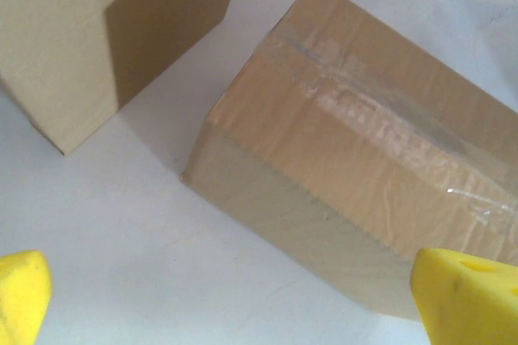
For the shortest reach from an image edge to the open box located at [85, 33], should the arm enter from the right or left edge?
Left.
Would the horizontal pixel coordinate of the centre be smaller than that of the express box located at [362, 154]?
Yes.
